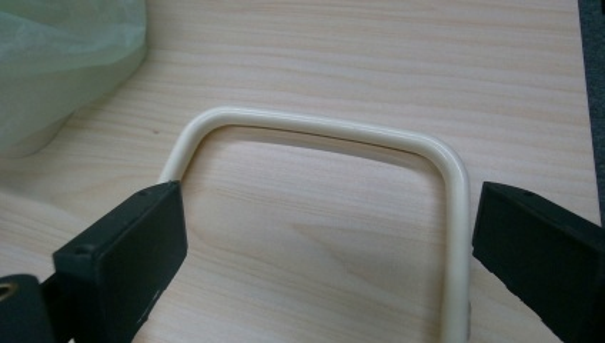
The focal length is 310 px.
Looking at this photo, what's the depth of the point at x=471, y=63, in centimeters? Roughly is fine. 19 centimeters
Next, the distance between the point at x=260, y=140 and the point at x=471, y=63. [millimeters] 140 millimeters
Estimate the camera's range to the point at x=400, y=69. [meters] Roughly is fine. 0.20 meters
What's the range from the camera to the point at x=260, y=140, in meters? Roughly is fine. 0.19 meters
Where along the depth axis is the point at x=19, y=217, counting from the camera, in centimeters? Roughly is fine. 19 centimeters
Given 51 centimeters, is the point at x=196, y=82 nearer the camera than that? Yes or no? yes
